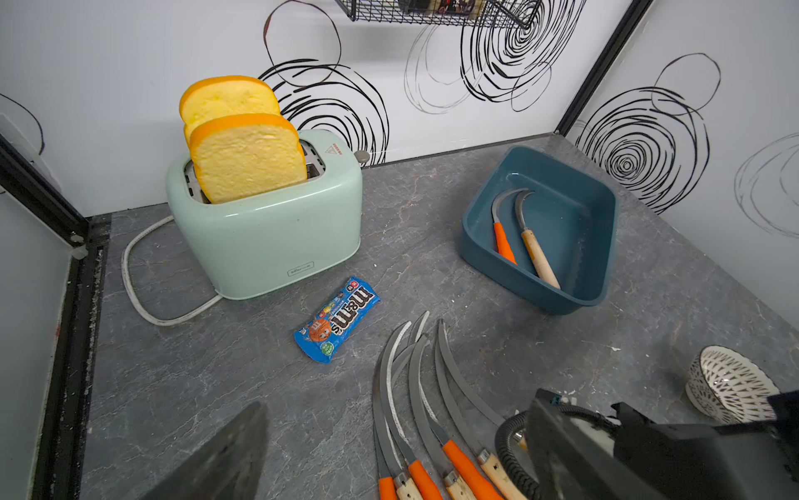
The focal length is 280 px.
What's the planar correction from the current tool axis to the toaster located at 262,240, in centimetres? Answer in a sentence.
The sideways and vertical offset from the gripper's axis to the toaster located at 262,240 is 16 centimetres left and 5 centimetres down.
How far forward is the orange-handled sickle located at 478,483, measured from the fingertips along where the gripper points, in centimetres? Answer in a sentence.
The axial distance from the jaws to the orange-handled sickle located at 478,483 is 11 centimetres.
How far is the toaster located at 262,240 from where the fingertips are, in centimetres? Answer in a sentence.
The distance separating the toaster located at 262,240 from the fingertips is 29 centimetres.
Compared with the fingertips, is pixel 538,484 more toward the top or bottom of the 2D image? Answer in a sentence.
Pixel 538,484 is closer to the bottom edge than the fingertips.
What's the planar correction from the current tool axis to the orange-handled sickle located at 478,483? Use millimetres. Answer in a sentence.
The sideways and vertical offset from the gripper's axis to the orange-handled sickle located at 478,483 is 92 millimetres right and 272 millimetres down.
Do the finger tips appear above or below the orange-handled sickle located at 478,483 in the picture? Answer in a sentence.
In the picture, the finger tips are above the orange-handled sickle located at 478,483.
